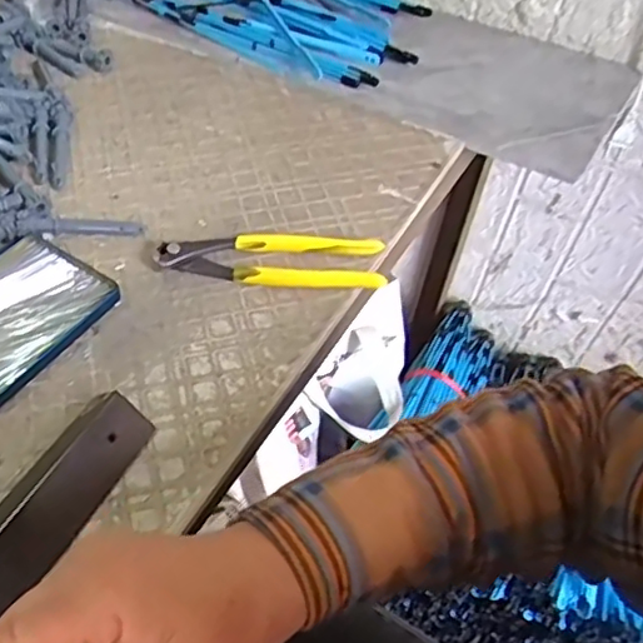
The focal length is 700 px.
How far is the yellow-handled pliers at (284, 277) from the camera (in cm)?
51.9
